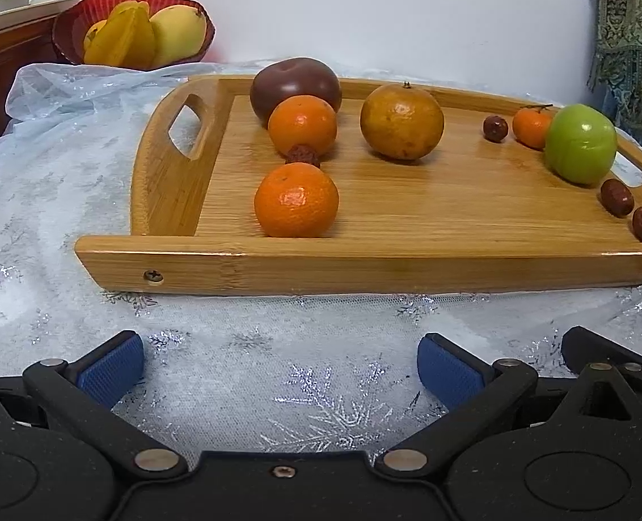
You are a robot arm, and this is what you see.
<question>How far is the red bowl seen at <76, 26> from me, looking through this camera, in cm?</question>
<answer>42.8</answer>
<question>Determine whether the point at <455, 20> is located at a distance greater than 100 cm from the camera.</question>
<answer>nope</answer>
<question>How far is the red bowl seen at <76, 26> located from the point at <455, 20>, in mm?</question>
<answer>603</answer>
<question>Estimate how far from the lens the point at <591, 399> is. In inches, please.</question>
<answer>3.2</answer>
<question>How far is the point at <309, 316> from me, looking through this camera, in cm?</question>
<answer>16.8</answer>
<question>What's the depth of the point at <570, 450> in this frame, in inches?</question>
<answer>2.3</answer>
